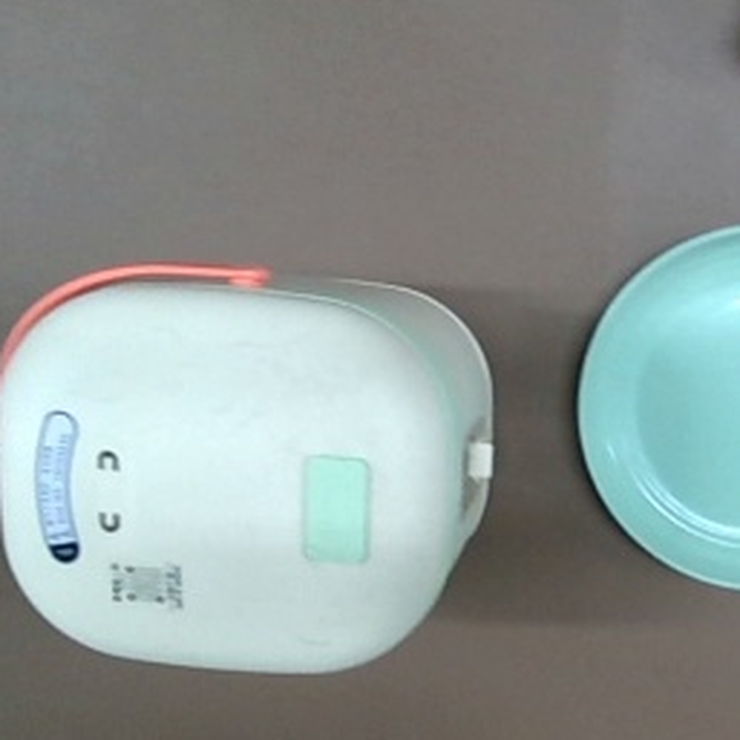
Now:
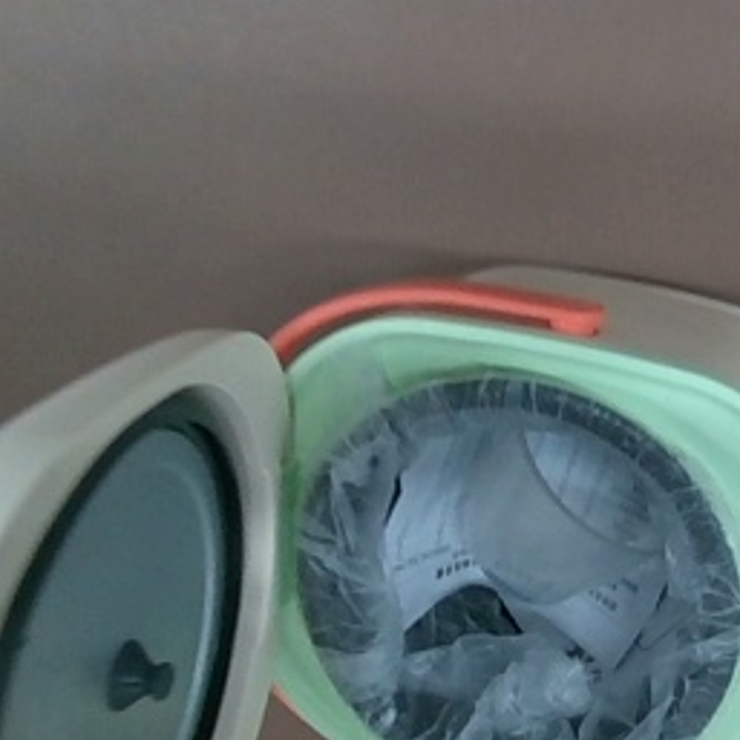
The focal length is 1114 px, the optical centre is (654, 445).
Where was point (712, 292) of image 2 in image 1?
[394, 284]
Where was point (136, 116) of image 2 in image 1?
out of view
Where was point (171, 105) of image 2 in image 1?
out of view
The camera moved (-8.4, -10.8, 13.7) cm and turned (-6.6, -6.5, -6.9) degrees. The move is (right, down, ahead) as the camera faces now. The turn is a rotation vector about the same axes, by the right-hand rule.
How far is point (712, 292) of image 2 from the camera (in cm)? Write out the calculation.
Match in image 1: (394, 284)
Lens distortion: small
With the camera's turn undone = (394, 284) rotated by (6.6, 6.5, 6.9) degrees = (548, 132)
Disparity in x = 548 - 712 = -164 px
Pixels from centre = 548 - 654 = -106 px
Depth = (focal length · move right - pixels from centre · move ahead) / disparity = (1114 · (-8.4) - (-106) · 13.7) / (-164) = (-9357.6 - (-1452.2)) / (-164) = -7905.4 / (-164) = 48.2 cm
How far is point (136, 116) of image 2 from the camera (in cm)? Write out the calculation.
Match in image 1: out of view, so can't triangulate
Estimated depth ≈ 49.7 cm
